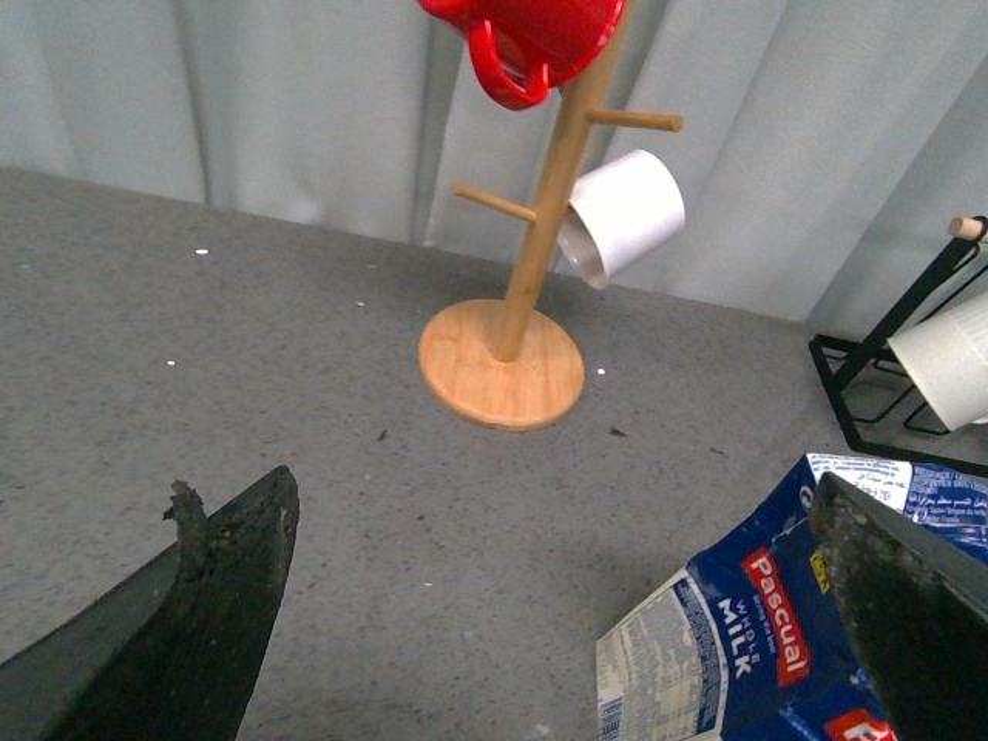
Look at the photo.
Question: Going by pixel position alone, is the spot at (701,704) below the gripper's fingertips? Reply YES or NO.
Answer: YES

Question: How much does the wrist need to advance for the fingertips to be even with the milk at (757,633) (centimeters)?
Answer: About 7 cm

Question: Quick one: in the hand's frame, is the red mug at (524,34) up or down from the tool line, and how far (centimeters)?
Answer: 6 cm up

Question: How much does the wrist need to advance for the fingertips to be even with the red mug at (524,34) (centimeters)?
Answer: About 21 cm

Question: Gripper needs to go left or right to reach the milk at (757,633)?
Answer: Right

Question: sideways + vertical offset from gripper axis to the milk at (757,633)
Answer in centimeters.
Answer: 9 cm right / 13 cm down

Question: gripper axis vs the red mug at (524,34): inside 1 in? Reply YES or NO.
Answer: NO

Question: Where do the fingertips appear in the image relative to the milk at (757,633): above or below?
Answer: Above

